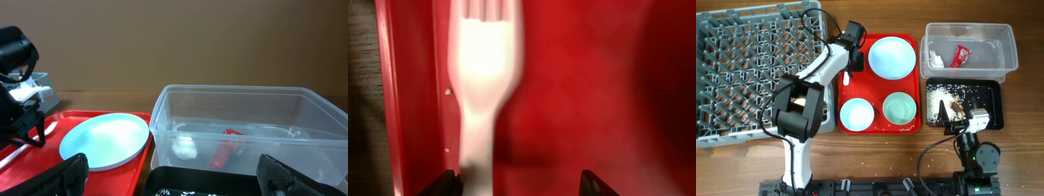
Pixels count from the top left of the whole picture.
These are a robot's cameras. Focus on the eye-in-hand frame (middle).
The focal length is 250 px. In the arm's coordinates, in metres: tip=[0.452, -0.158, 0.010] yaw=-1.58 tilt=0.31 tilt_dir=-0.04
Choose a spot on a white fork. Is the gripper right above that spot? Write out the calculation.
White fork: pixel (481, 70)
Going straight down, the gripper lands at: (518, 167)
Error right in the image ≈ -0.013 m
Error up in the image ≈ 0.042 m
Image right, in the arm's axes = (cos(yaw), sin(yaw)) = (cos(-1.58), sin(-1.58)) = (-0.009, -1.000)
Image up, in the arm's axes = (-sin(yaw), cos(yaw)) = (1.000, -0.009)
Move = error right * image right + error up * image up = -0.013 * (-0.009, -1.000) + 0.042 * (1.000, -0.009) = (0.042, 0.013) m
New position = tip + move = (0.452, -0.158) + (0.042, 0.013) = (0.494, -0.145) m
Distance to move = sqrt(0.042^2 + 0.013^2) = 0.044 m
Lined up (within 0.02 m)? 0.044 >= 0.02, so no
